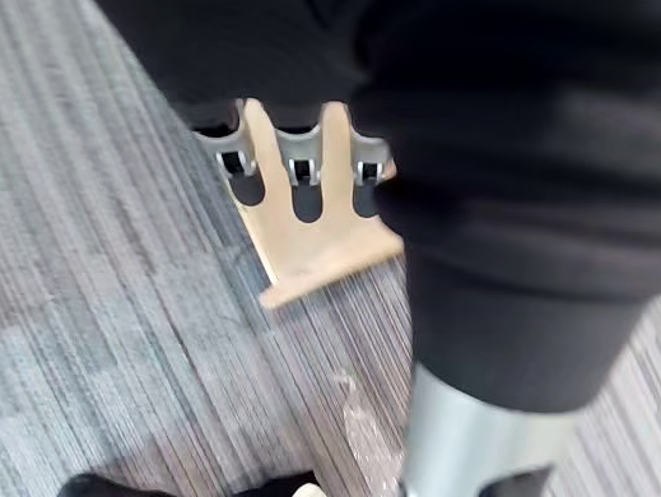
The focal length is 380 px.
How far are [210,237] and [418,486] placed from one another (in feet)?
1.67

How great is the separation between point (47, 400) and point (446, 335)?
55.9 centimetres

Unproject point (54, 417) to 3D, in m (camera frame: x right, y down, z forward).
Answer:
(-0.325, 0.200, 0.464)

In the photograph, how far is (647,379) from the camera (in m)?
0.75

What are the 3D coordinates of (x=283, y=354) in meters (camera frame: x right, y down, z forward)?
(-0.067, 0.152, 0.547)

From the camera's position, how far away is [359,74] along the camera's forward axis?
0.07 meters

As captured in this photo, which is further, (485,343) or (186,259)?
(186,259)

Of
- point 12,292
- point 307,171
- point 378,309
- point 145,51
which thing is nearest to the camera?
point 145,51

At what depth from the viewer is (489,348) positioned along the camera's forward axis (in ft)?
0.19

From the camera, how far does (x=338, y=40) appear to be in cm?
6.7

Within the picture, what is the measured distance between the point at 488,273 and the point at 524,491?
0.04 metres

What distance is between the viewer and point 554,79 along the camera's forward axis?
4.7cm

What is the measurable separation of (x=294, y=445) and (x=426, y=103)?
56.2cm

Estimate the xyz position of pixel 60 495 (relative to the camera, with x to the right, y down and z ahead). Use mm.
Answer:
(-313, 287, 451)

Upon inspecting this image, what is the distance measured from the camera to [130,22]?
0.08m

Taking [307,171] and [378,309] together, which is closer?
[307,171]

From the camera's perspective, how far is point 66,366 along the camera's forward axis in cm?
47.5

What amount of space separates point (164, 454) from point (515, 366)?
54.6 cm

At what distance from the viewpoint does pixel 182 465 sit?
0.49 meters

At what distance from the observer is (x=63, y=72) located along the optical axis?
1.713 feet

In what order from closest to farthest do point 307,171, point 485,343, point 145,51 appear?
point 485,343
point 145,51
point 307,171

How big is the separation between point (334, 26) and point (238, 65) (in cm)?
2.7

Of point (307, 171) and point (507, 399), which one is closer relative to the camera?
point (507, 399)
